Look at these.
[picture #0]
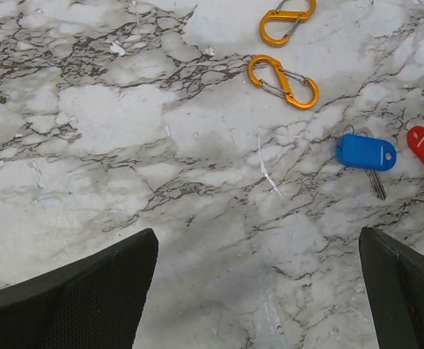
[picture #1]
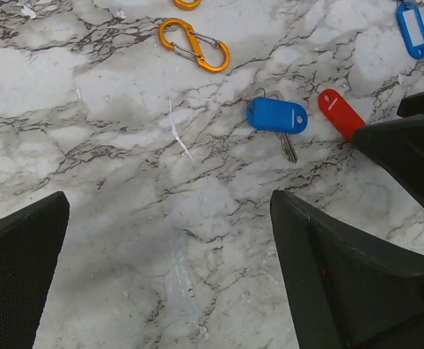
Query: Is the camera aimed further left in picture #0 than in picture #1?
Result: yes
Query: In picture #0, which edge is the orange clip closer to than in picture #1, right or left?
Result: right
